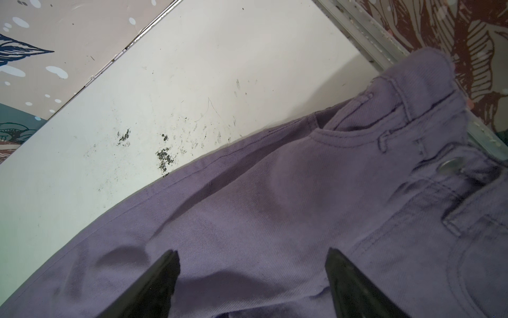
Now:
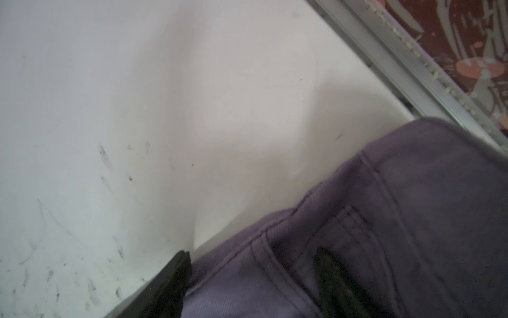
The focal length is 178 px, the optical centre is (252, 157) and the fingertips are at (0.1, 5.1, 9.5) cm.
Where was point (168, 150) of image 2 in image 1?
[264, 84]
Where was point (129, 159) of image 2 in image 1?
[247, 86]
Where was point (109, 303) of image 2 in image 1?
[224, 143]
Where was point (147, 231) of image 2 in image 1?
[247, 115]
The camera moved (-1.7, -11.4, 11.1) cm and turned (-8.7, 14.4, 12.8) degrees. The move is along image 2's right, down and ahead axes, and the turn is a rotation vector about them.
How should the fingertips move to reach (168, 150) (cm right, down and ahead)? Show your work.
Same point in image 1: (264, 84)
Lens distortion: small, but non-square pixels can throw off triangulation
Estimated depth ~ 10.0 cm
Right of the camera = (x - centre x) * depth / focal length = (168 - 252) * 10.0 / 178 = -4.7 cm
Down from the camera = (y - centre y) * depth / focal length = (150 - 157) * 10.0 / 178 = -0.4 cm
Offset = (right, down, depth) - fingertips = (-4.7, -0.4, 10.0) - (0.1, 5.1, 9.5) = (-4.8, -5.5, 0.5) cm
Between the fingers? no
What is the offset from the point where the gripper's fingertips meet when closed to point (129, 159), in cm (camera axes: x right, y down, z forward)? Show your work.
Same point in image 1: (247, 86)
Lens distortion: small, but non-square pixels can throw off triangulation
Estimated depth ~ 10.1 cm
Right of the camera = (x - centre x) * depth / focal length = (129 - 252) * 10.1 / 178 = -7.0 cm
Down from the camera = (y - centre y) * depth / focal length = (159 - 157) * 10.1 / 178 = 0.1 cm
Offset = (right, down, depth) - fingertips = (-7.0, 0.1, 10.1) - (0.1, 5.1, 9.5) = (-7.1, -5.0, 0.6) cm
Between the fingers? no
